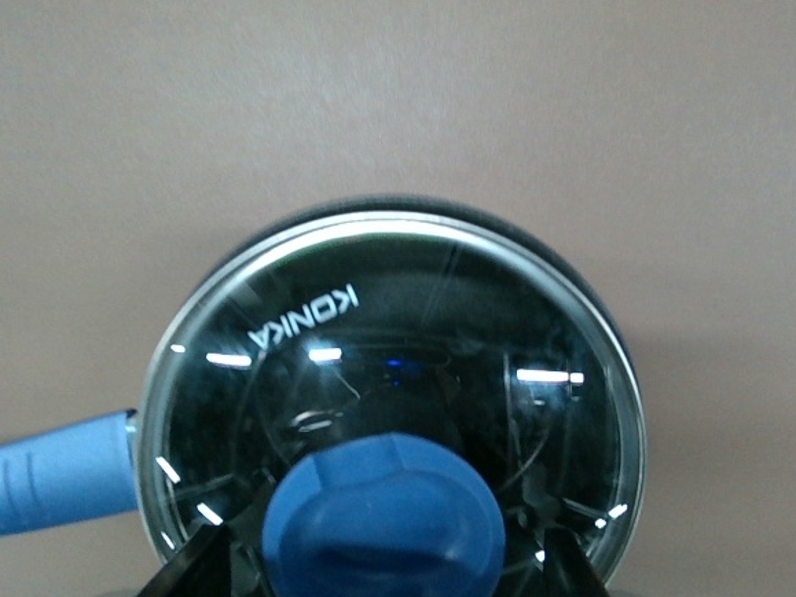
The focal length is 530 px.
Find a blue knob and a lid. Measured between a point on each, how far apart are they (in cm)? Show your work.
Blue knob: pixel (382, 530), depth ≈ 13.0 cm
Lid: pixel (413, 317), depth ≈ 15.5 cm
Gap across the image ≈ 5.4 cm
Depth gap = 15.5 − 13.0 = 2.5 cm
Total distance = √(gap across the image² + depth gap²) = √(5.4² + 2.5²) = 6.0 cm
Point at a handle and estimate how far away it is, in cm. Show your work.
Pixel: (65, 475)
Opposite edges: (46, 433), (64, 523)
Span in the image = √((64 − 46)² + (523 − 433)²) = 92 px
True span ≈ 3.4 cm
Distance from the camera = focal length × true span ÷ span in the image = 530 × 3.4 ÷ 92 = 19.6 cm
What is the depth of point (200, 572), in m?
0.130
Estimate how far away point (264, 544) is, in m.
0.132
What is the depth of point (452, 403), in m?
0.157
